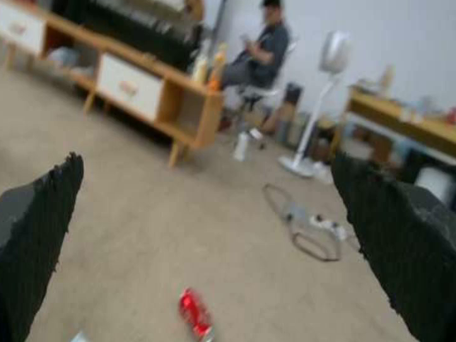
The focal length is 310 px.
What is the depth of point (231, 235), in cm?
140.9
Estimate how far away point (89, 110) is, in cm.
216.0
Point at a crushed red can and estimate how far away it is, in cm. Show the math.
Pixel: (195, 316)
Opposite edges: (187, 323), (207, 310)
Apparent span = sqrt((207 - 187)**2 + (323 - 310)**2) = 24 px
Physical span ~ 6.2 cm
Depth = focal length * physical span / apparent span = 310 * 6.2 / 24 = 80.1 cm
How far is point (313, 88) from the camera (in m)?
4.16
